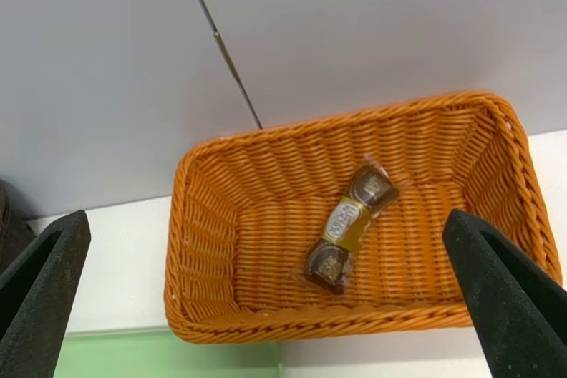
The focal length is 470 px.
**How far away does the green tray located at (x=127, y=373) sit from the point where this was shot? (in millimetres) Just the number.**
483

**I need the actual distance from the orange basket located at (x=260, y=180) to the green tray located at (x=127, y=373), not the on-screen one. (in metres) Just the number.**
0.243

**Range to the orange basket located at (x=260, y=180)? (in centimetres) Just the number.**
47.5

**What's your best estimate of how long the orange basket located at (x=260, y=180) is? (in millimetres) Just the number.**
296

